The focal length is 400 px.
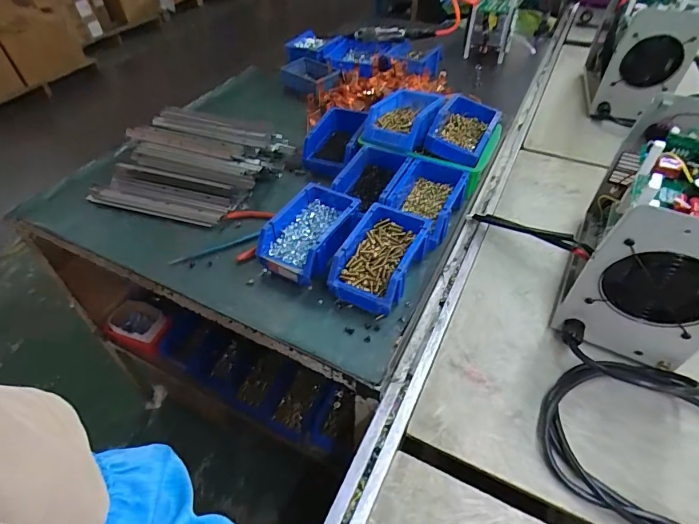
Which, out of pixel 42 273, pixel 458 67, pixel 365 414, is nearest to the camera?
pixel 365 414

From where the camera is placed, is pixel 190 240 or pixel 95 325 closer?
pixel 190 240

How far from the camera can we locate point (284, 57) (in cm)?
122.5

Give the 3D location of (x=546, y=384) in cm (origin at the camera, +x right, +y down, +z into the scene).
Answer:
(25.5, 15.9, 52.4)

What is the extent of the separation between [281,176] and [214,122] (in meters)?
0.188

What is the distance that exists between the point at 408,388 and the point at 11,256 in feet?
6.420

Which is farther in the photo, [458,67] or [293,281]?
[458,67]

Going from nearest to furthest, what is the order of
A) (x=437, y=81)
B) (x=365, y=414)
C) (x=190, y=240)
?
(x=365, y=414) → (x=190, y=240) → (x=437, y=81)

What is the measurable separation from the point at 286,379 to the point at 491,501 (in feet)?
1.925

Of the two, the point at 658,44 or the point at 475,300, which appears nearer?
the point at 475,300

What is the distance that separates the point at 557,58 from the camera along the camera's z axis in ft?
4.034

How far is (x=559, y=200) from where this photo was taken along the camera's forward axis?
78.4 cm

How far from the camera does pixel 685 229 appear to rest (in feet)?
1.296

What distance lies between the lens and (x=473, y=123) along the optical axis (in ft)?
2.600

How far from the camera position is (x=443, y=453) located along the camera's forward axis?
47.6 centimetres

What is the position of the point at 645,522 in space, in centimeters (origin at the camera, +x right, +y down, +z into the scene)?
(30.4, 26.7, 41.5)

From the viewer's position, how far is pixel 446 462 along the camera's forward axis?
47.1 centimetres

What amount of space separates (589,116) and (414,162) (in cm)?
56.8

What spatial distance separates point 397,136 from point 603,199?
367 millimetres

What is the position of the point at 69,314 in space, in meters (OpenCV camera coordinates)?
(-1.234, 0.231, 1.788)

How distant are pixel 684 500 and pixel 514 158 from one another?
0.654 meters

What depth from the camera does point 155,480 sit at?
26.8cm

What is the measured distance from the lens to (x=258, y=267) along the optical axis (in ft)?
2.162
